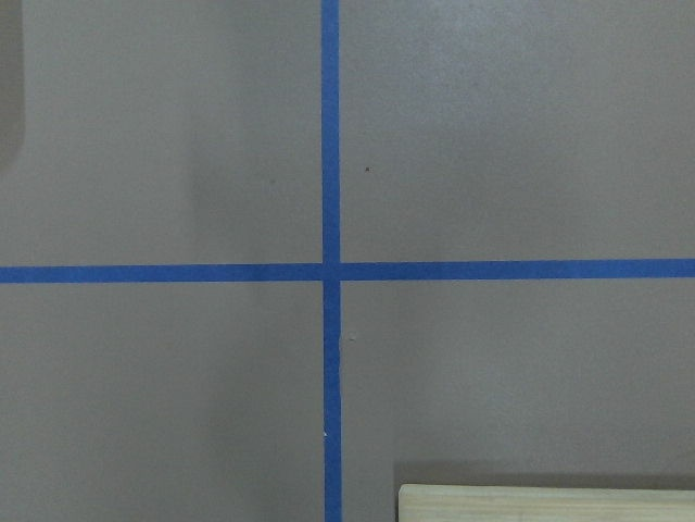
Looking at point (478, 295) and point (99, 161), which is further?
point (99, 161)

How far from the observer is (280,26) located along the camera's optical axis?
0.938 feet

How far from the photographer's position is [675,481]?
266 millimetres

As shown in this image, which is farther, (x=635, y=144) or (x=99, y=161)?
(x=99, y=161)

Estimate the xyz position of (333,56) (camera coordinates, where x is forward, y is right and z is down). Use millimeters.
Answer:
(283, -8, -114)

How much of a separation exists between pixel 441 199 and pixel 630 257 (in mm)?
104

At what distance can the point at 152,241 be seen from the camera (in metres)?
0.30

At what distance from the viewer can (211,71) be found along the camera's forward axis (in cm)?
29.1

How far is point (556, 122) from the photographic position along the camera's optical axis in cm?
27.0

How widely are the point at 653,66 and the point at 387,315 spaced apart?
19.4 centimetres

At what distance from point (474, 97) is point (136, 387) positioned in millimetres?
256

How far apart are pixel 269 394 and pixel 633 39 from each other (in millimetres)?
277

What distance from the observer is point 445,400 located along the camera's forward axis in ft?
0.91

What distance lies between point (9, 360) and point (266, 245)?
17.7 cm

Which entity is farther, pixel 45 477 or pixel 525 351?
pixel 45 477

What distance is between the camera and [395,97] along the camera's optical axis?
279 mm

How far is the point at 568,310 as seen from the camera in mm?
271

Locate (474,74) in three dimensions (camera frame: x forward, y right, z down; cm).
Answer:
(27.5, 6.8, -10.1)

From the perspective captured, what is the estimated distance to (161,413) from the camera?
0.974ft

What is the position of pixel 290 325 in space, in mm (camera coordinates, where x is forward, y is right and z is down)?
(287, -33, 38)

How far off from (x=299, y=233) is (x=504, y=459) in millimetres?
169
